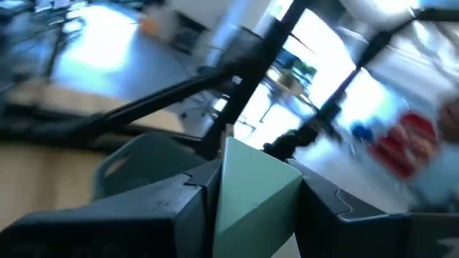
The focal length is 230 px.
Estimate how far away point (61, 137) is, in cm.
31.1
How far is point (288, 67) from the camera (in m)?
3.627
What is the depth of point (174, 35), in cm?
398.7
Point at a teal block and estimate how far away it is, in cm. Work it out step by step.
Position in the image: (255, 221)
Edge pixels: (218, 197), (295, 207)
Size in the image = sqrt((295 - 218)^2 + (207 - 197)^2) = 78 px
Physical size: about 2.9 cm
Depth = focal length * physical size / size in the image = 230 * 2.9 / 78 = 8.6 cm
